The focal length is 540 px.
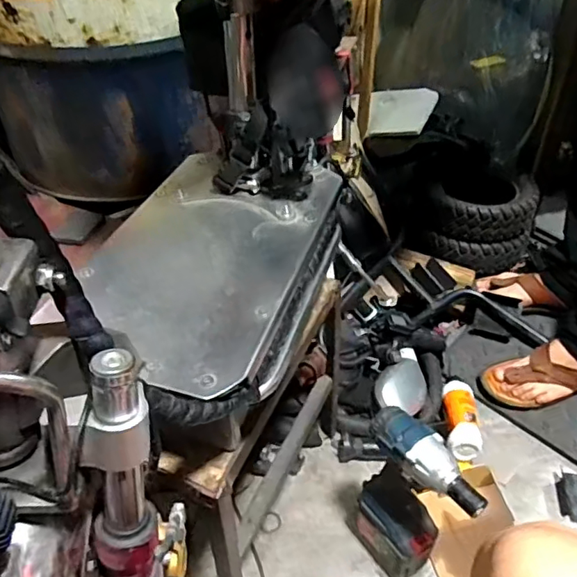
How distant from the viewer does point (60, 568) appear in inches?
14.17

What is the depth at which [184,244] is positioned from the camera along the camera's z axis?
0.639 metres

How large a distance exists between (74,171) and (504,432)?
1015 mm

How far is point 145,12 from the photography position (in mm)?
1004

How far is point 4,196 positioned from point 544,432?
99.8 cm

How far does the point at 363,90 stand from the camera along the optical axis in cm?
138.0

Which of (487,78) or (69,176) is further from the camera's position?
(487,78)

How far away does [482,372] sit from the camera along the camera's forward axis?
1085 mm

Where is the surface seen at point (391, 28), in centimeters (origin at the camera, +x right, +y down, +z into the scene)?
(31.7, -80.0, 167.8)

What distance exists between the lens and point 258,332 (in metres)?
0.524

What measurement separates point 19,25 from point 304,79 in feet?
2.068

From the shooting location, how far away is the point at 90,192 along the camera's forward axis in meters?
1.184

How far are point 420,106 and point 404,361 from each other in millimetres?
666

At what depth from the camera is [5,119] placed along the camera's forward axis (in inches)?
47.39

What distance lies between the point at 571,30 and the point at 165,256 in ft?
3.351

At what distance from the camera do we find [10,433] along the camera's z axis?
34.2 cm

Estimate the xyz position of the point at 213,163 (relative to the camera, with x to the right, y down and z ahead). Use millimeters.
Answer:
(-106, -175, 762)

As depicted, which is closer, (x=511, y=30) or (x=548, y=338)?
(x=548, y=338)

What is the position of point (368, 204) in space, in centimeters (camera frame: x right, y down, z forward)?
(17.3, -18.4, 118.5)

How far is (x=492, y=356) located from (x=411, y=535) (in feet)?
1.562

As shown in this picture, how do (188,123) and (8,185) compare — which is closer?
(8,185)

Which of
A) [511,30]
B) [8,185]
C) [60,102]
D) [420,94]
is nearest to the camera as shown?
[8,185]

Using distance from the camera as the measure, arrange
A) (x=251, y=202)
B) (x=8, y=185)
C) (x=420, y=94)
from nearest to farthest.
(x=8, y=185), (x=251, y=202), (x=420, y=94)
